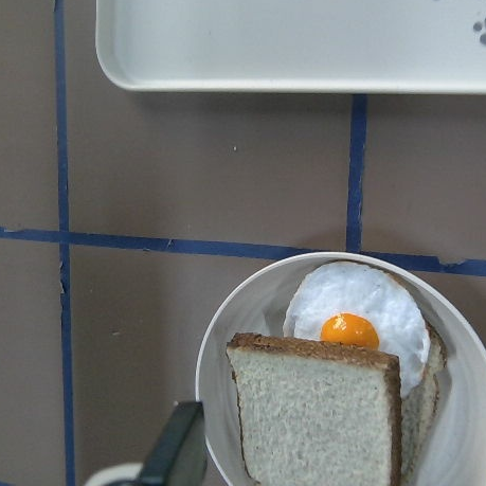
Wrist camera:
Question: To get the bread at [325, 416] straight ahead of the gripper, up or down in its camera view?
A. up
B. down
Answer: B.

Question: How far must I translate sideways so my jaws align with the bread at [325, 416] in cm?
Answer: Left by 0.6cm

Question: The egg or the plate at [462, 453]: which one is nearer the fingertips?
A. the plate
B. the egg
Answer: B.

